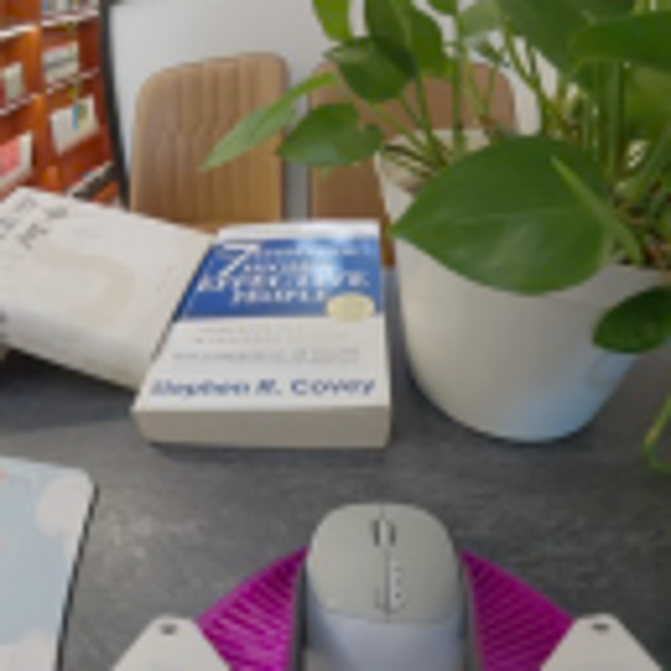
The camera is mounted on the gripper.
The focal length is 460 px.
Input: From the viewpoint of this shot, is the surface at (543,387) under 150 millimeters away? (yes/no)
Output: no
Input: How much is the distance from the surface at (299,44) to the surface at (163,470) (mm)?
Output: around 1121 millimeters
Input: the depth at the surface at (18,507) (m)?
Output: around 0.205 meters
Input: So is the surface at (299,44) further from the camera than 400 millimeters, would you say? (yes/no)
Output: yes
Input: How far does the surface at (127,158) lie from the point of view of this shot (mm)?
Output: around 1211 millimeters
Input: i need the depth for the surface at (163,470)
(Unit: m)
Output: around 0.230 meters
